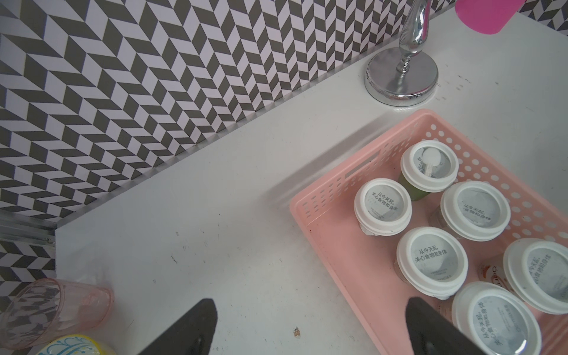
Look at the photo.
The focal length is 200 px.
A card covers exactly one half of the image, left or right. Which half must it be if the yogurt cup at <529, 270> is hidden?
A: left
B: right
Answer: B
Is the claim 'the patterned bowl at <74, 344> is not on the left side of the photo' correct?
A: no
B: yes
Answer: A
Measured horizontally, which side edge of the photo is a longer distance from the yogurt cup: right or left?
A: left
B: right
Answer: A
